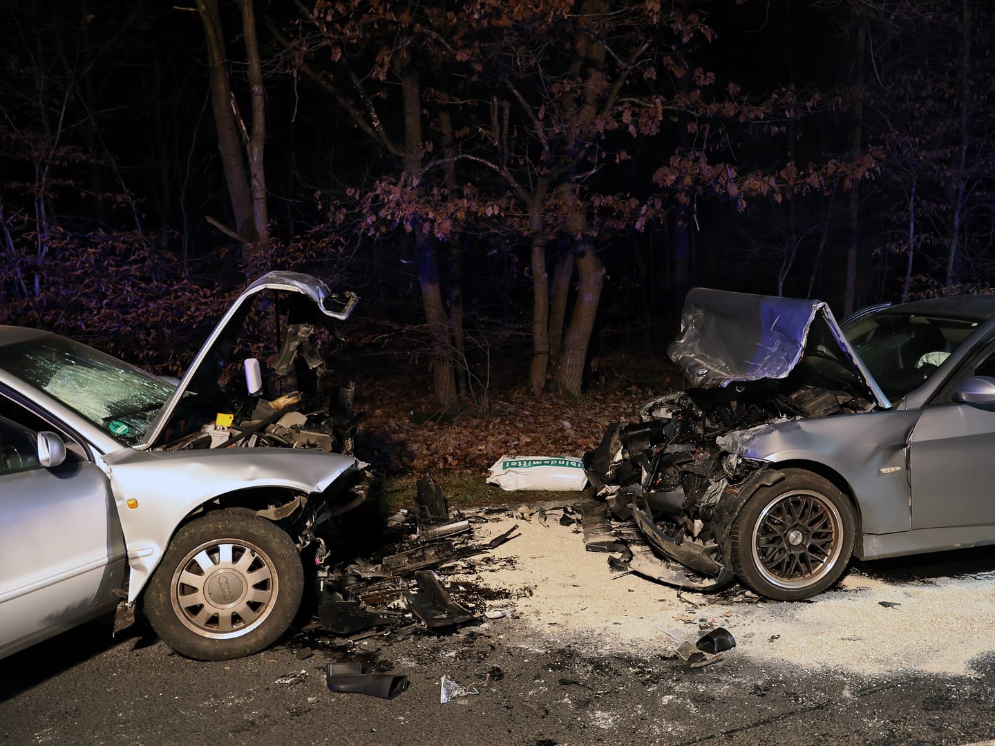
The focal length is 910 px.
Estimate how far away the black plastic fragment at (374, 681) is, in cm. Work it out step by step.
Edge pixels: (326, 674), (407, 685)
Real size ≈ 38.8 cm
Apparent size = √((407 − 326)² + (685 − 674)²) = 82 px
Depth = focal length × real size ÷ apparent size = 910 × 38.8 ÷ 82 = 430.6 cm
